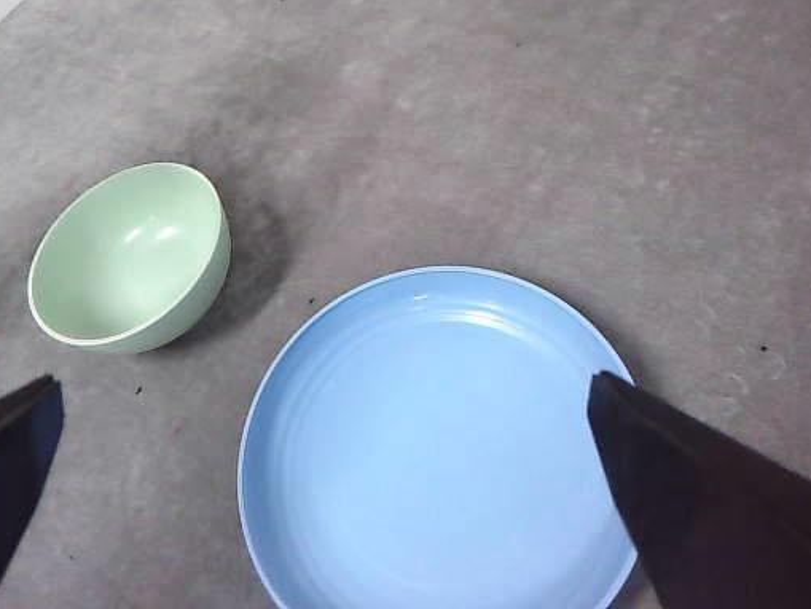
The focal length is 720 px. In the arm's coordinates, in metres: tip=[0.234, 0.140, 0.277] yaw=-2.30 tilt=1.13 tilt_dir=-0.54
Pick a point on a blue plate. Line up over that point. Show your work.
Blue plate: at (419, 472)
Where the gripper would land: below the picture
Offset right in the picture: about -0.041 m
Offset up in the picture: about 0.085 m
Picture right, in the arm's axes = (cos(yaw), sin(yaw)) = (cos(-2.30), sin(-2.30)) = (-0.666, -0.746)
Picture up, in the arm's axes = (-sin(yaw), cos(yaw)) = (0.746, -0.666)
Move = offset right * picture right + offset up * picture up = -0.041 * (-0.666, -0.746) + 0.085 * (0.746, -0.666) = (0.091, -0.026) m
Goal = tip + move = (0.234, 0.140) + (0.091, -0.026) = (0.325, 0.114) m
Distance to move = sqrt(0.091^2 + (-0.026)^2) = 0.095 m
Lined up before moving (within 0.02 m)? 0.095 >= 0.02, so no
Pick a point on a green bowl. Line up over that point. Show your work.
Green bowl: at (129, 265)
Where the gripper would land: below the picture
Offset right in the picture: about -0.238 m
Offset up in the picture: about 0.257 m
Picture right, in the arm's axes = (cos(yaw), sin(yaw)) = (cos(-2.30), sin(-2.30)) = (-0.666, -0.746)
Picture up, in the arm's axes = (-sin(yaw), cos(yaw)) = (0.746, -0.666)
Move = offset right * picture right + offset up * picture up = -0.238 * (-0.666, -0.746) + 0.257 * (0.746, -0.666) = (0.350, 0.006) m
Goal = tip + move = (0.234, 0.140) + (0.350, 0.006) = (0.584, 0.146) m
Distance to move = sqrt(0.350^2 + 0.006^2) = 0.350 m
Lined up before moving (within 0.02 m)? 0.350 >= 0.02, so no
